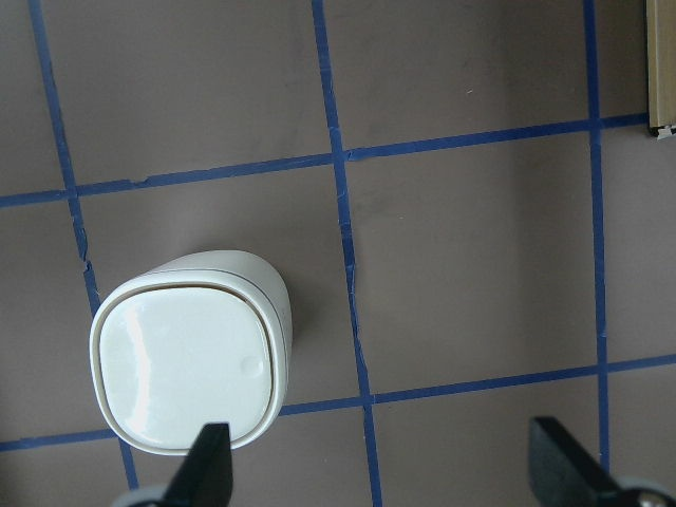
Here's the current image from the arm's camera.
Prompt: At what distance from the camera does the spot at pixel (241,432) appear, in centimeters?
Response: 34 cm

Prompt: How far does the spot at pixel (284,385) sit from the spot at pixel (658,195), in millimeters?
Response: 386 mm

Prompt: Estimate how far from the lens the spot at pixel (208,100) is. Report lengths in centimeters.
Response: 43 cm

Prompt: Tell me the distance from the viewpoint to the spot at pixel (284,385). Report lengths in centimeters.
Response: 34 cm

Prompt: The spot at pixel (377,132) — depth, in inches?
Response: 17 in

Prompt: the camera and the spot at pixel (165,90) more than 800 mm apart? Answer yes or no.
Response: no

